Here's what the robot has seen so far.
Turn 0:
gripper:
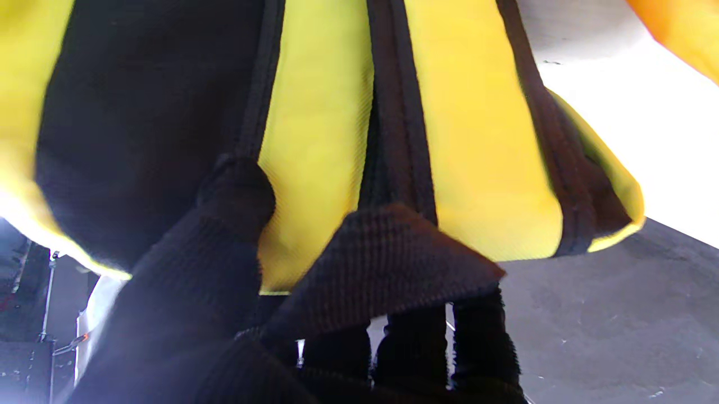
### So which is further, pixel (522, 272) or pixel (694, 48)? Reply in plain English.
Of pixel (522, 272) and pixel (694, 48), the one sitting further away is pixel (522, 272).

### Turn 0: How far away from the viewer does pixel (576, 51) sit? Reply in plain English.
Measured from the camera, pixel (576, 51) is 23.9 centimeters away.

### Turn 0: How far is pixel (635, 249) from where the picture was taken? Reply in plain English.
The z-distance from the camera to pixel (635, 249) is 34.1 centimeters.

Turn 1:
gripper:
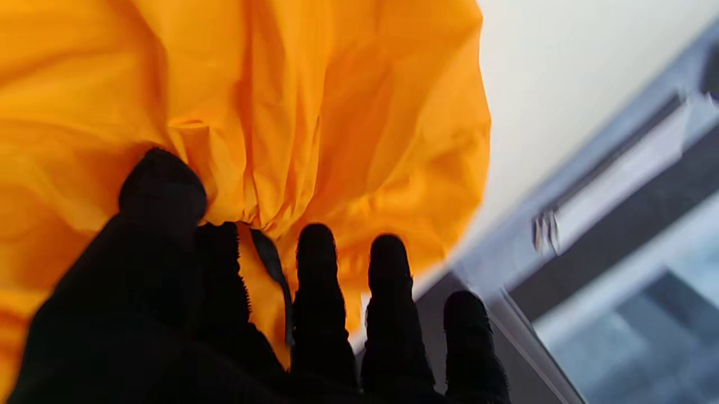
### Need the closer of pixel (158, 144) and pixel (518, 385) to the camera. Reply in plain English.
When pixel (158, 144) and pixel (518, 385) are compared by distance to the camera, the closer is pixel (158, 144).

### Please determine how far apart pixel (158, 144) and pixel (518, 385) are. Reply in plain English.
distance from pixel (158, 144) to pixel (518, 385) is roughly 47.9 centimeters

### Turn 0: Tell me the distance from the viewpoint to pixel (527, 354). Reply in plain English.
The distance between the lens and pixel (527, 354) is 36.4 centimeters.

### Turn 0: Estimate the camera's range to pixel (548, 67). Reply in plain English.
Measured from the camera, pixel (548, 67) is 26.6 centimeters away.

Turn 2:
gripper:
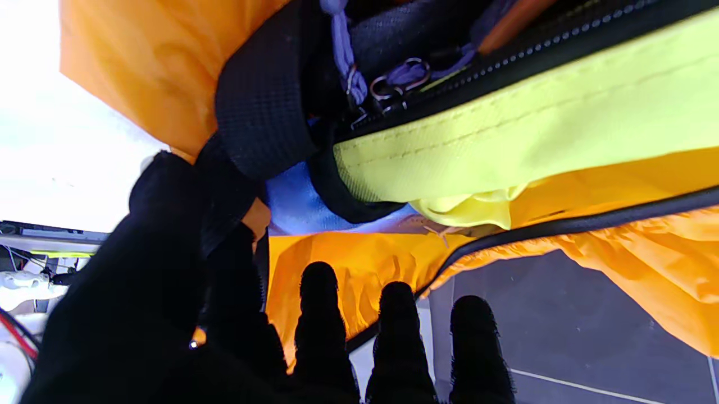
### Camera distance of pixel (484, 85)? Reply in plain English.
The camera sees pixel (484, 85) at a depth of 8.0 centimeters.

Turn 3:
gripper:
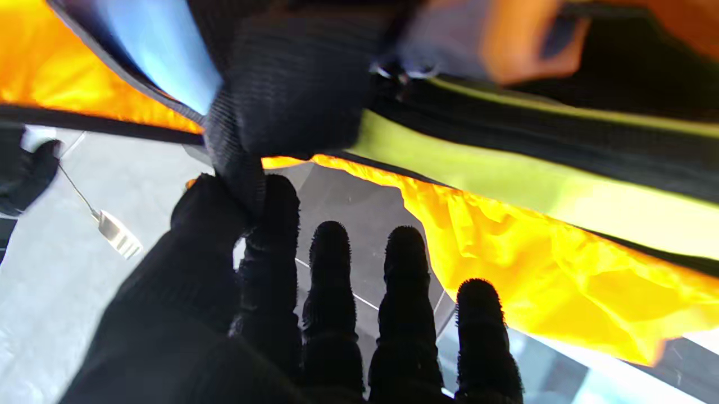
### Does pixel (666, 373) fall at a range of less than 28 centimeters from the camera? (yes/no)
no

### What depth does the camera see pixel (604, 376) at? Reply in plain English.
The range from the camera to pixel (604, 376) is 38.3 centimeters.

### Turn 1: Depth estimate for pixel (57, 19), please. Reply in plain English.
The distance from the camera to pixel (57, 19) comes out to 8.4 centimeters.

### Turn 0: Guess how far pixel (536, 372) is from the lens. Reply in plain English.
The camera is separated from pixel (536, 372) by 35.1 centimeters.

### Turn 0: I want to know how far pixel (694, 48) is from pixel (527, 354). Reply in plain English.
The distance of pixel (694, 48) from pixel (527, 354) is about 34.4 centimeters.

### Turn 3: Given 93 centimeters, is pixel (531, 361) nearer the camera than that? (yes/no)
yes

